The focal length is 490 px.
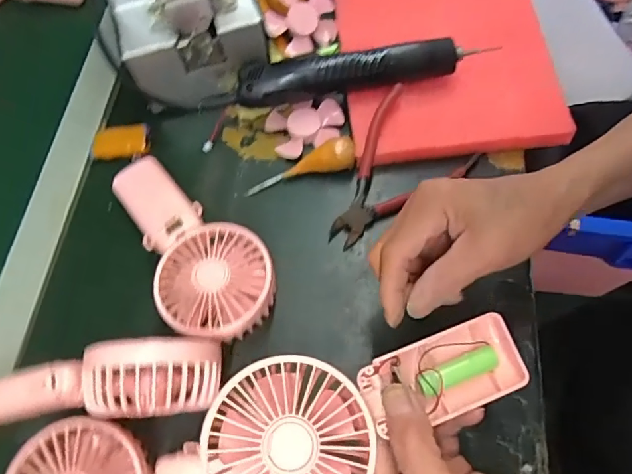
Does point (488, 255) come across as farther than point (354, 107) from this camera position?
No

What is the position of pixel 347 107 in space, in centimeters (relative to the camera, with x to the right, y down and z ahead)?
(3.0, -12.4, 47.3)

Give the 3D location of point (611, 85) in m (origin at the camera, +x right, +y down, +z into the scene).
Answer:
(0.415, -0.213, 0.690)

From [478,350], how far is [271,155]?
10.25 inches

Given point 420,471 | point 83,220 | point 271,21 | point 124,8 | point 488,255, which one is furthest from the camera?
point 83,220

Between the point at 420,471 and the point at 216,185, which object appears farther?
the point at 216,185

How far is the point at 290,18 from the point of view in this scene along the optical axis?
0.496m

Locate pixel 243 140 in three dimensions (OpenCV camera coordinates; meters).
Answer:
(-0.069, -0.092, 0.470)

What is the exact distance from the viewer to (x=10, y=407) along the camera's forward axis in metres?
0.330

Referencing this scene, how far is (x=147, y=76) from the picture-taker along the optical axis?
1.428 feet

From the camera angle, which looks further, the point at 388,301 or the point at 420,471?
the point at 388,301

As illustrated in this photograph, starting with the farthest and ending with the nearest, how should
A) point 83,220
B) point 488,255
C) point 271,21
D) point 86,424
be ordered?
point 83,220 > point 271,21 > point 86,424 > point 488,255

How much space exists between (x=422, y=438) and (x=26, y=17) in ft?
2.040

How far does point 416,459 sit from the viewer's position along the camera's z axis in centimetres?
24.4

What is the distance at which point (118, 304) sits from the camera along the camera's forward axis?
1.891 ft

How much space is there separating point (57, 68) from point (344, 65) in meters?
0.401

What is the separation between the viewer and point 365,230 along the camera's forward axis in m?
0.424

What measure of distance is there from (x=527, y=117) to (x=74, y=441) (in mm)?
441

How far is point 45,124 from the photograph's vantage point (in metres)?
0.665

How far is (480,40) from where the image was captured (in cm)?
49.8

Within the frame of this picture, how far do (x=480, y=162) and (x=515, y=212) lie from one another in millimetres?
169

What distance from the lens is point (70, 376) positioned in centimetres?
32.9

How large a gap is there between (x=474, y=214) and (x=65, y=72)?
56.8 cm
